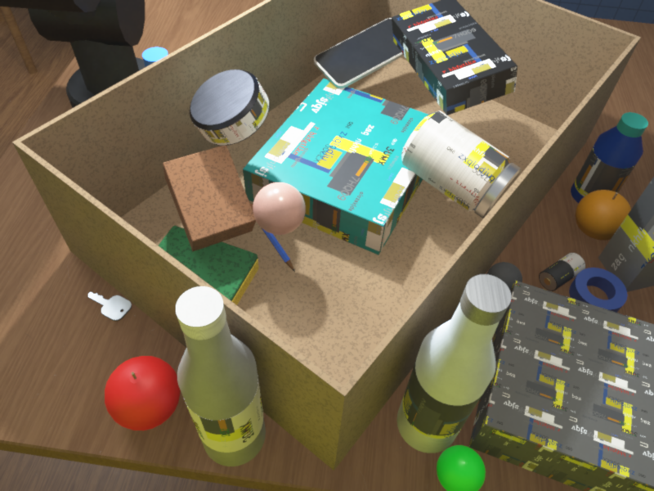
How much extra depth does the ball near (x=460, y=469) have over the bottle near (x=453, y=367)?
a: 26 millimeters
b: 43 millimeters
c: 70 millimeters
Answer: c
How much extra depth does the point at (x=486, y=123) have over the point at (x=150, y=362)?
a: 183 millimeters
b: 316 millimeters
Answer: b
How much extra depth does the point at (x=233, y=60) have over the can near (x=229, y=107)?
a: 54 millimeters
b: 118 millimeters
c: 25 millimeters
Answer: b
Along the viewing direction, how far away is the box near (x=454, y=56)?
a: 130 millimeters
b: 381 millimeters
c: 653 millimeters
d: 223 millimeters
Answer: c
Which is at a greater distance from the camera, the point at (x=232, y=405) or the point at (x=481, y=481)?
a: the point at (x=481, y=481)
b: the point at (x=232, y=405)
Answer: a
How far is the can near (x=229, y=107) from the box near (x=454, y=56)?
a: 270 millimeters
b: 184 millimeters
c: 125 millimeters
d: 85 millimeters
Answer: a
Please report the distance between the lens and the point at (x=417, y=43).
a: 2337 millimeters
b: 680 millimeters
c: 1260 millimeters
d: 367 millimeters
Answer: b
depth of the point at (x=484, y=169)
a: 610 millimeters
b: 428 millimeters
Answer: a
